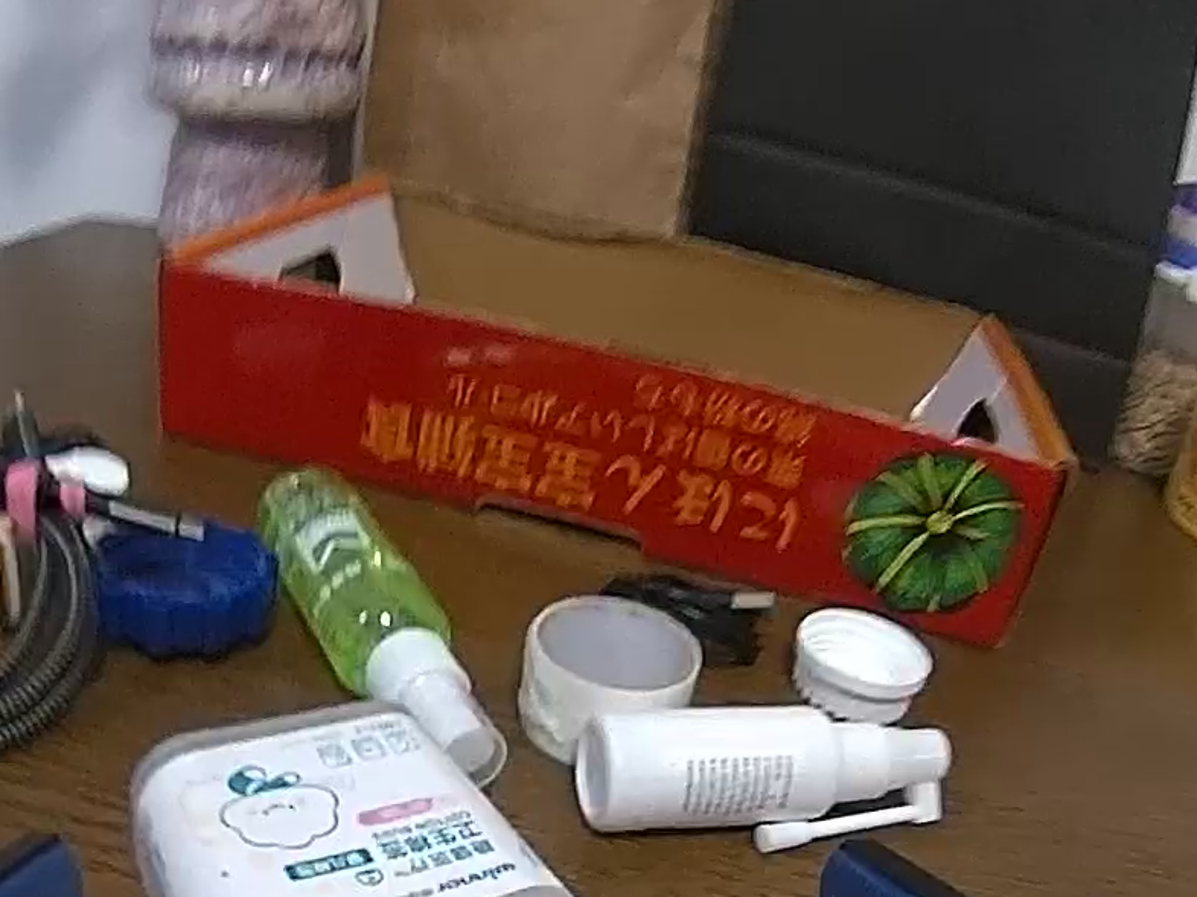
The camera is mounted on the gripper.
If the wrist rolled 180 degrees so the camera is upside down, would the white spray bottle at (x=736, y=768) show up to the left or right of the green spray bottle at (x=355, y=585)?
=> left
In normalised coordinates running from -1 at the left edge to +1 at the right edge, is the white ribbed cap at (x=861, y=661)'s horizontal coordinate positive or negative?
=> positive
After turning this image 90 degrees to the right, is the black paper bag at (x=957, y=90) in the top or bottom half?
=> bottom
If this photo were turned upside down, would the white spray bottle at (x=736, y=768) show up to the left or right of the blue screw cap at (x=188, y=600)?
=> left
